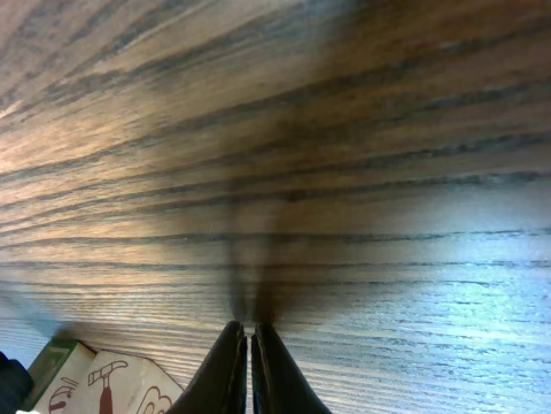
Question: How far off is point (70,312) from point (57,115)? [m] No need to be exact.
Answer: 0.09 metres

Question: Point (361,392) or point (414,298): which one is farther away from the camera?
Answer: point (361,392)

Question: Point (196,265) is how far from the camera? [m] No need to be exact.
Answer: 0.08 metres

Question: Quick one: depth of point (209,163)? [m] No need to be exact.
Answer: 0.06 metres

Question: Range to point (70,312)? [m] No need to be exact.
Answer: 0.13 metres

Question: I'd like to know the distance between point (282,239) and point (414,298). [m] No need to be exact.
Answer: 0.03 metres

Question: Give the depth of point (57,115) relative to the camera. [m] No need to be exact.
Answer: 0.06 metres

